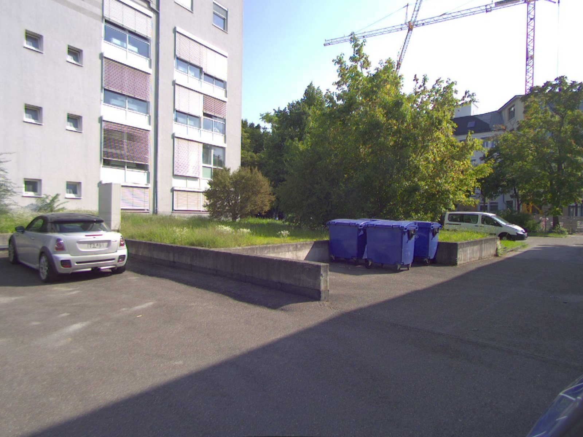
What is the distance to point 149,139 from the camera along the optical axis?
19983 millimetres

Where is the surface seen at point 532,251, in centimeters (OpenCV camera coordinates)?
(1131, 148, 1739)

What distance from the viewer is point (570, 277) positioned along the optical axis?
967 cm

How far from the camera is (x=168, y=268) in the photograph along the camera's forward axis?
334 inches

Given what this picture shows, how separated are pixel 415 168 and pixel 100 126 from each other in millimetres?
14995

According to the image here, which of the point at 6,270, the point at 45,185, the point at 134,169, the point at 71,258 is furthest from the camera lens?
the point at 134,169

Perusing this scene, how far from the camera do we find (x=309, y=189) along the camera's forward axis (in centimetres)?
1669

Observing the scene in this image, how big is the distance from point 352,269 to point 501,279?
3587mm

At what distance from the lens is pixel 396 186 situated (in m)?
14.2

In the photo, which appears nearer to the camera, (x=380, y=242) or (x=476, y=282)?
(x=476, y=282)

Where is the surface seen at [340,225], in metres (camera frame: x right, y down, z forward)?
(1.50, 0.21, 11.09)

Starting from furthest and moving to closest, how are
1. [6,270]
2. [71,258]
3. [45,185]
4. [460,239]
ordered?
[45,185], [460,239], [6,270], [71,258]

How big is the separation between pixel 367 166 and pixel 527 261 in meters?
7.07

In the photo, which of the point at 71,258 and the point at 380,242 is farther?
the point at 380,242

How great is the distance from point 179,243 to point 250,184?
1112 centimetres

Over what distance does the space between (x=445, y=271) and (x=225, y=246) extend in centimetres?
602

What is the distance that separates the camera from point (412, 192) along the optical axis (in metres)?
14.7

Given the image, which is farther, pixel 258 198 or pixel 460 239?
pixel 258 198

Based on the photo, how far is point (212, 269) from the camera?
774 centimetres

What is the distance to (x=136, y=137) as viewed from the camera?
69.0ft

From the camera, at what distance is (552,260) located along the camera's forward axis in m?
13.7

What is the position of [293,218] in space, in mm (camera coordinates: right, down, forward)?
(87, -8, 17194)

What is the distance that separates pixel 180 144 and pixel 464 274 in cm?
1742
